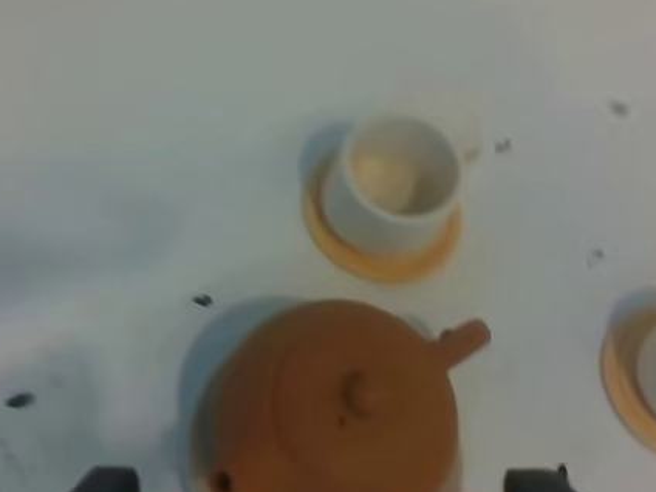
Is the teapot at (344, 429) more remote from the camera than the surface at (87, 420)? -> no
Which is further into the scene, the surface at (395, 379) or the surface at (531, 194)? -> the surface at (531, 194)
